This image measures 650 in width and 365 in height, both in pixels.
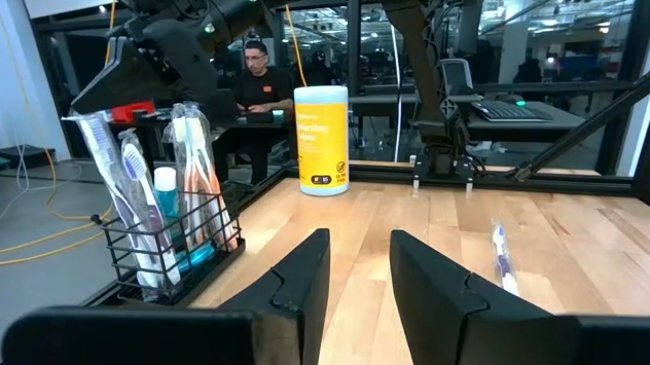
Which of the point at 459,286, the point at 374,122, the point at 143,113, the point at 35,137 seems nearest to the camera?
the point at 459,286

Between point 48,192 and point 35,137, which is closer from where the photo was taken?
point 48,192

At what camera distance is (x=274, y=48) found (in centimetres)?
335.9

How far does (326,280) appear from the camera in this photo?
0.091m

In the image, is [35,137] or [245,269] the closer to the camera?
[245,269]

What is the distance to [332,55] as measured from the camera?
3517mm

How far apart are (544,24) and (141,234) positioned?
3927 mm

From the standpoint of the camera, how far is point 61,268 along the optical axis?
2.010 m

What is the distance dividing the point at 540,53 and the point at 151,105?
3543mm

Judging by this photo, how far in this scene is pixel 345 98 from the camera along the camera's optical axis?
0.644 m

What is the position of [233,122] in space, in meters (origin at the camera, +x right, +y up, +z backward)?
(-0.597, 0.392, -2.196)

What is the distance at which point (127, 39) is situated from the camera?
0.942 ft

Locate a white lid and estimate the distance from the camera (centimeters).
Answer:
(165, 179), 39.5 centimeters

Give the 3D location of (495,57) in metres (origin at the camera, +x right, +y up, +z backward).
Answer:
(1.714, 1.262, -3.319)

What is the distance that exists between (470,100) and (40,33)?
5.218 meters

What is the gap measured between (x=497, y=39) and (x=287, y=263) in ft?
12.807

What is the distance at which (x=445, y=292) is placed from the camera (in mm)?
65

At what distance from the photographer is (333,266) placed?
0.442m
